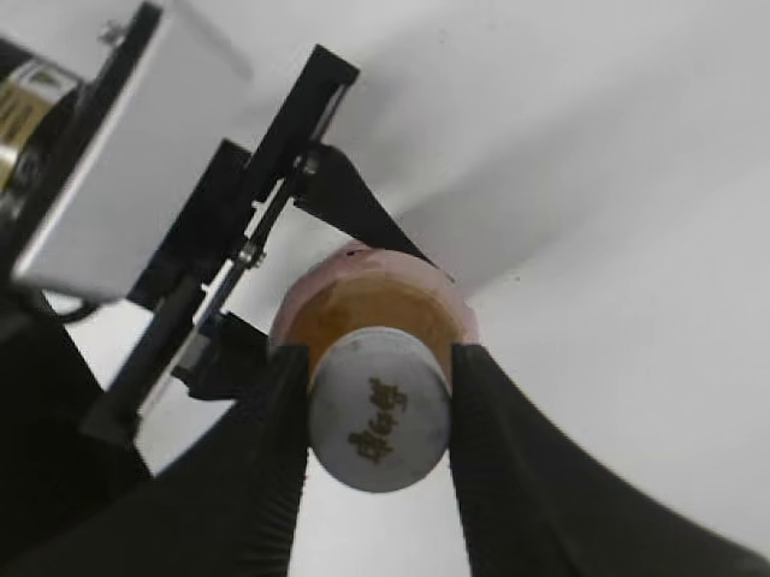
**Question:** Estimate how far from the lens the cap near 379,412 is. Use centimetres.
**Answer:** 11.4 centimeters

